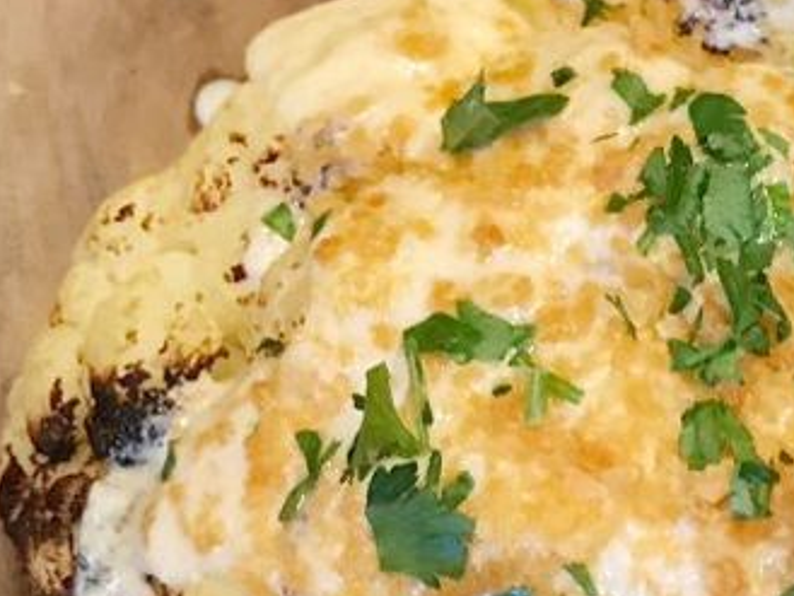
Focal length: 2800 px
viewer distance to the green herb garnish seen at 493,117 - 14 inches.
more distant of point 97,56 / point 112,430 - Point 97,56.
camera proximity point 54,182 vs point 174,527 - Point 174,527.
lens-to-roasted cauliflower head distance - 13 inches.
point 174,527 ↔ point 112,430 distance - 1 inch.
